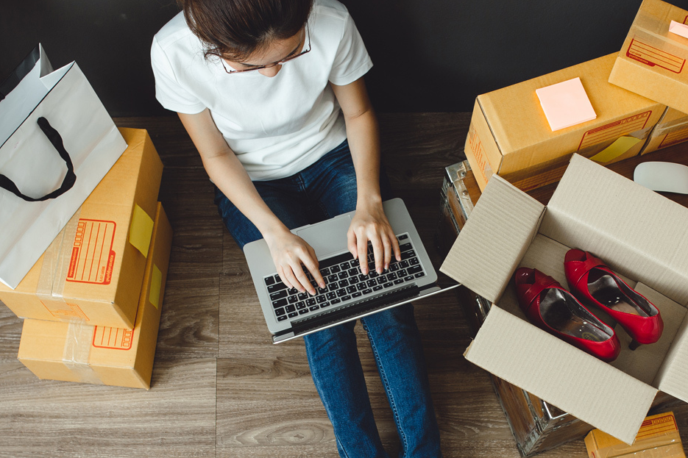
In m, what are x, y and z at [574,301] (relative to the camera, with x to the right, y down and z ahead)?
(0.41, 0.13, 0.95)

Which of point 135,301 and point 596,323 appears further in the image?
point 135,301

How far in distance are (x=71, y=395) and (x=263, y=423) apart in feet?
1.63

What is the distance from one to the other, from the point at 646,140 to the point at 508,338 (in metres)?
0.55

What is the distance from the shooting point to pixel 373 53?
1427 millimetres

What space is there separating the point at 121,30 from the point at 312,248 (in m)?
0.80

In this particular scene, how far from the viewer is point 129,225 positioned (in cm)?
119

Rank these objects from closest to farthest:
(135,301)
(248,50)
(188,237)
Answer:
(248,50) < (135,301) < (188,237)

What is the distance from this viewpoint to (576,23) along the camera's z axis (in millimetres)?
1323

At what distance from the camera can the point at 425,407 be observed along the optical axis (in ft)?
3.76

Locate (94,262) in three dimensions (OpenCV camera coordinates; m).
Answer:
(-0.54, 0.07, 1.15)

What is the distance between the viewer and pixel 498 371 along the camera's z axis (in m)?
0.82

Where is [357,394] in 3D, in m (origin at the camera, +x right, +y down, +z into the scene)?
(0.03, 0.36, 1.14)

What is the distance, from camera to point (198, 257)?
151 centimetres

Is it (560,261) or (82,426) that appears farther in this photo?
(82,426)

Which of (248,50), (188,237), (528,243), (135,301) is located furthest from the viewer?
(188,237)

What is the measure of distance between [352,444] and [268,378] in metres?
0.33

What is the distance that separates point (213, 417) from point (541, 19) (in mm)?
1287

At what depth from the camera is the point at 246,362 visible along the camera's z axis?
4.55 ft

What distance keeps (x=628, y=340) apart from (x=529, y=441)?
36cm

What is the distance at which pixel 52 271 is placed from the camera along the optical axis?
3.73 feet

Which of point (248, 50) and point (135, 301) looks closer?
point (248, 50)

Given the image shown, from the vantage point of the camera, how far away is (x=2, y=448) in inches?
51.7
